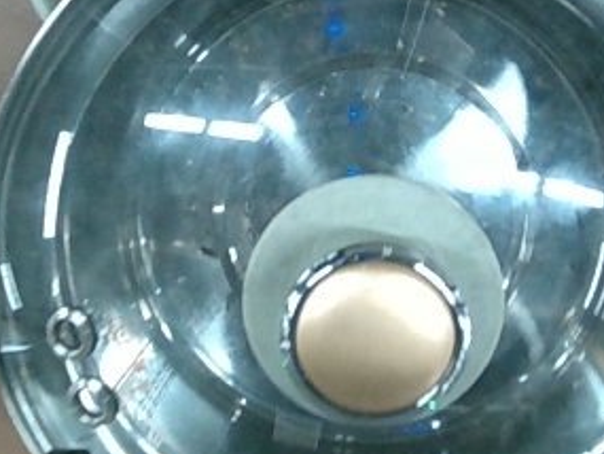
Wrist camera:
camera range to the spot at (30, 35):
378 millimetres.
the spot at (11, 136) vs the spot at (291, 276) depth delta:
40 millimetres.
extra depth of the spot at (68, 302) over the spot at (316, 191):
57 millimetres.
straight-line distance the spot at (11, 276) to the spot at (316, 191):
104 millimetres.
depth at the spot at (11, 276):
257 millimetres.
viewer distance to the spot at (333, 185):
211 millimetres.
